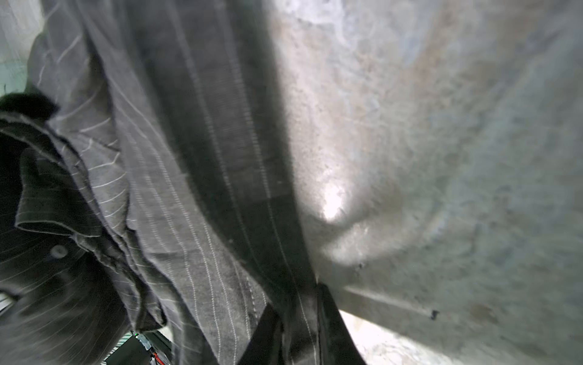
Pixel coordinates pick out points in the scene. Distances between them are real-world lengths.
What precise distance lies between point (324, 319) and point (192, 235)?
0.083 metres

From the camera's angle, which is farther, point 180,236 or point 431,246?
point 180,236

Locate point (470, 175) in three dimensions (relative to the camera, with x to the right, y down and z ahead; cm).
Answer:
(4.2, -0.1, 5.0)

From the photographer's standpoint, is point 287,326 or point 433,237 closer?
point 433,237

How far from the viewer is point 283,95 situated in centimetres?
6.5

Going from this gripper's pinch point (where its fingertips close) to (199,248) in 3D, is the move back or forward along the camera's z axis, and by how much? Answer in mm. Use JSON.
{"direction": "forward", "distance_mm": 24}

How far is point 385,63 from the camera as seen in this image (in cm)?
5.1

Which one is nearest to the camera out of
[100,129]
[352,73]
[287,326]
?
[352,73]

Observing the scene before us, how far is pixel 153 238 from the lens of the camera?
0.425 ft

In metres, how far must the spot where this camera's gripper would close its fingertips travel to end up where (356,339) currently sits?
0.035

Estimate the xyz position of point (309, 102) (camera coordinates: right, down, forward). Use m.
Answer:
(0.003, -0.022, 0.063)

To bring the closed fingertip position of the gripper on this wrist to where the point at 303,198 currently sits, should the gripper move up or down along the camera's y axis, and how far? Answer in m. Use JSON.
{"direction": "up", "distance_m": 0.044}

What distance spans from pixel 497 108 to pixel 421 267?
46mm

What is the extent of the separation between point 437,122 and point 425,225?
0.092ft

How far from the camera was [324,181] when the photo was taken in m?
0.072

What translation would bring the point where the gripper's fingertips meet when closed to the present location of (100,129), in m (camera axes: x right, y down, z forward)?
(-0.109, -0.076, 0.018)

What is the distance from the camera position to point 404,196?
0.060 m

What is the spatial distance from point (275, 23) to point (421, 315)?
10.2 cm

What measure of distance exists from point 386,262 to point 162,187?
112mm

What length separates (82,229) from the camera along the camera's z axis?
0.167m

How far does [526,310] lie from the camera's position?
0.182 ft

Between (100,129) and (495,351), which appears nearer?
(495,351)

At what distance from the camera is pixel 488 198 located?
50 mm

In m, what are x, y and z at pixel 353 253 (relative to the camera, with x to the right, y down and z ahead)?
(0.021, 0.026, 0.078)

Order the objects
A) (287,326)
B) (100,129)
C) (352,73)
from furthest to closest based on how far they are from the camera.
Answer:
1. (100,129)
2. (287,326)
3. (352,73)

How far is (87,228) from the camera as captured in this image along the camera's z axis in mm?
169

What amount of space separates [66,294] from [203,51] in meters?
0.242
